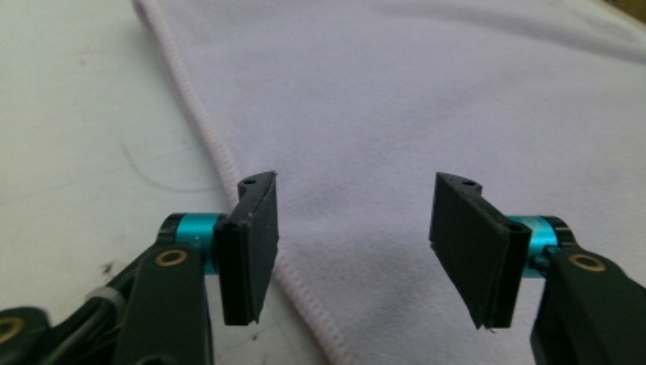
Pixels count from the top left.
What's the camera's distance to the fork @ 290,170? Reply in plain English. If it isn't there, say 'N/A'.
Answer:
N/A
